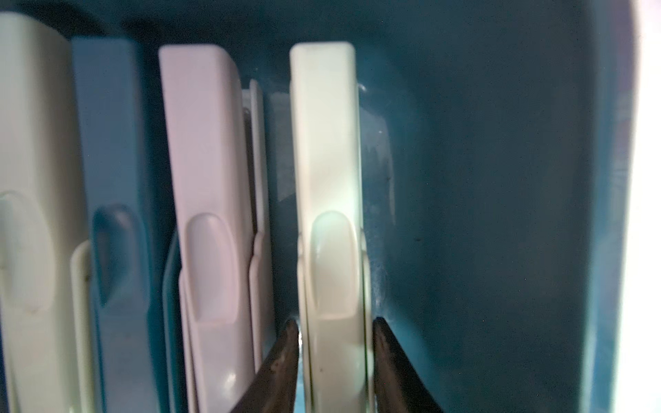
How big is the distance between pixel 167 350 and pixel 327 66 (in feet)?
0.347

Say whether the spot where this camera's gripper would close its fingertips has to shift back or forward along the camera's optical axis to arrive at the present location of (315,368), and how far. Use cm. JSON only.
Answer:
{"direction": "back", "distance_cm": 1.9}

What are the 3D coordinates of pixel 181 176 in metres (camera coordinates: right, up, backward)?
(-0.049, 0.008, -0.075)

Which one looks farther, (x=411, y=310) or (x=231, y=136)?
(x=411, y=310)

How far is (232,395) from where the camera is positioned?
0.264 feet

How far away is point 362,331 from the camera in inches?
3.02

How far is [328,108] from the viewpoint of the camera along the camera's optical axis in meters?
0.075

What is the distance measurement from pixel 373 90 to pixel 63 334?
0.469ft

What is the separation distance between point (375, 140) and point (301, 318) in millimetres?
78

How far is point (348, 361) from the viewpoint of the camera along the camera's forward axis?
7.6cm

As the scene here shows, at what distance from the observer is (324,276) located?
7.5cm

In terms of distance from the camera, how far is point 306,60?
0.074m

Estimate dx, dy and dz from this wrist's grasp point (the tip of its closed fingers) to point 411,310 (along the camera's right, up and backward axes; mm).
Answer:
(40, 0, -21)

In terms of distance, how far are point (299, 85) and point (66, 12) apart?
0.080m

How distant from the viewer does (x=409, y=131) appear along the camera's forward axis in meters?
0.108

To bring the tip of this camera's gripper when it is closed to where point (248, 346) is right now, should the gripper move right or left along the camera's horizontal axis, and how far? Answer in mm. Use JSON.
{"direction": "left", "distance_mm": 29}

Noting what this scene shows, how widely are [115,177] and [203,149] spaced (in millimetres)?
29

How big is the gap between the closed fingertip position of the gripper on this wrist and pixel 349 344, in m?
0.022

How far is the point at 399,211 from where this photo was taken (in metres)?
0.112

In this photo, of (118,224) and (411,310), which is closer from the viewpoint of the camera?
(118,224)

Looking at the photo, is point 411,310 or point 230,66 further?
point 411,310

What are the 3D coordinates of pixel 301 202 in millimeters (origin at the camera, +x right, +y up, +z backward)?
(-9, 0, -76)

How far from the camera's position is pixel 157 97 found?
3.09 inches

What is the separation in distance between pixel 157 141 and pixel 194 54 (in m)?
0.030

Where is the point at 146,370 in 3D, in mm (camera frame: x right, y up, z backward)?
(-63, -53, -79)
